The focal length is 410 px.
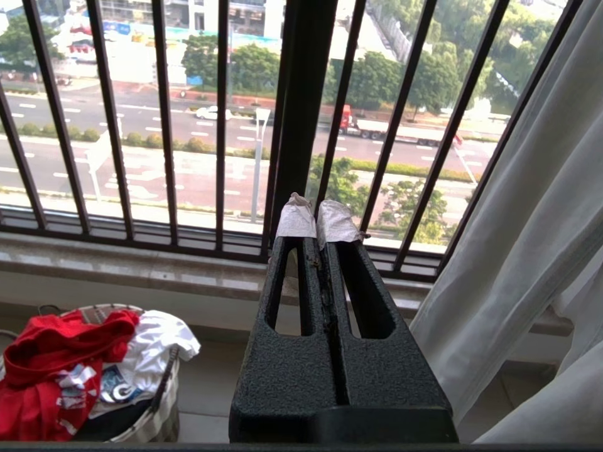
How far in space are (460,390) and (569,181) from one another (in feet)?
1.201

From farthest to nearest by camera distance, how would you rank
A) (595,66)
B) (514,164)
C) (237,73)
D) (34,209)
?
(34,209) → (237,73) → (514,164) → (595,66)

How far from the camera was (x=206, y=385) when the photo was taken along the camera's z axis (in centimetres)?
119.7

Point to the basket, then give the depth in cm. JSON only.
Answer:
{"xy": [159, 414], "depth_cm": 82.3}

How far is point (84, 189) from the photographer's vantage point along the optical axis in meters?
1.095

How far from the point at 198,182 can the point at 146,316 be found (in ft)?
1.194

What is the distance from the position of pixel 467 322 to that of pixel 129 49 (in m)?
0.833

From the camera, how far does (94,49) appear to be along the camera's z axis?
2.758 ft

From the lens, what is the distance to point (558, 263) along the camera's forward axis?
1.575 feet

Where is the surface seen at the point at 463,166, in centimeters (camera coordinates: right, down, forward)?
(39.1, -14.5, 101.9)

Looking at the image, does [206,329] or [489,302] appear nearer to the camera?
[489,302]

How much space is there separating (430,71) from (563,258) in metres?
0.527

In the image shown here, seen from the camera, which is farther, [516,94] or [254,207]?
[254,207]

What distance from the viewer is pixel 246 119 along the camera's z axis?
0.958 meters

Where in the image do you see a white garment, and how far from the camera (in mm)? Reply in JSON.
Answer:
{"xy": [152, 345], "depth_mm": 872}

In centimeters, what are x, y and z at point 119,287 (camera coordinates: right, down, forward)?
(-52.4, 17.6, 114.8)

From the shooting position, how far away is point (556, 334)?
3.951 ft

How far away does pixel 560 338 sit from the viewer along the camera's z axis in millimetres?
1219

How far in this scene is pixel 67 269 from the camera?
3.639ft
